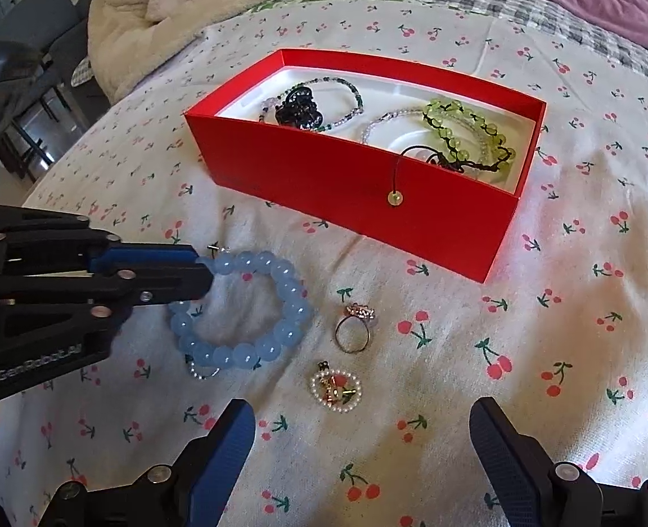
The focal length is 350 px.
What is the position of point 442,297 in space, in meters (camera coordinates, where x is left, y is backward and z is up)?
(-0.053, -0.147, -0.014)

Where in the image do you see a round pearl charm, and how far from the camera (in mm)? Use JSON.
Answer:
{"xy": [334, 391], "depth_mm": 135}

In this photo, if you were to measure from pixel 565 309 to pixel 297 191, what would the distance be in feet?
0.472

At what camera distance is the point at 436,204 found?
0.426ft

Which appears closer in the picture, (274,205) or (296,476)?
(296,476)

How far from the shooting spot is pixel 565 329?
12.5 cm

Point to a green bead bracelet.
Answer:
(468, 136)

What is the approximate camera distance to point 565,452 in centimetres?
8.4

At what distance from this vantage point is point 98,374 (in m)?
0.155

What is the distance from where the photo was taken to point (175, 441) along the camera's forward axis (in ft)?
0.431

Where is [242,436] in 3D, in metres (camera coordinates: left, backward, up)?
(0.027, -0.096, -0.052)

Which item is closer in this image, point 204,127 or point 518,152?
point 518,152

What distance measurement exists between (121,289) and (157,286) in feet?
0.071

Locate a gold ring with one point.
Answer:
[354, 334]

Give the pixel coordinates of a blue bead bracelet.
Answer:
(294, 304)

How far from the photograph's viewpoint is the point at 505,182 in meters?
0.131

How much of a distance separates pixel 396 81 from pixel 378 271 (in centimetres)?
11.9

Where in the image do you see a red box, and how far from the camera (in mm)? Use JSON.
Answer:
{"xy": [361, 209], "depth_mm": 159}

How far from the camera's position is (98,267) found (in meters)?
0.136

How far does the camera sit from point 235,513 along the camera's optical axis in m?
0.109

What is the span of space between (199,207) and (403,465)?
0.180 meters

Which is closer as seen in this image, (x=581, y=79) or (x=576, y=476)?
(x=576, y=476)
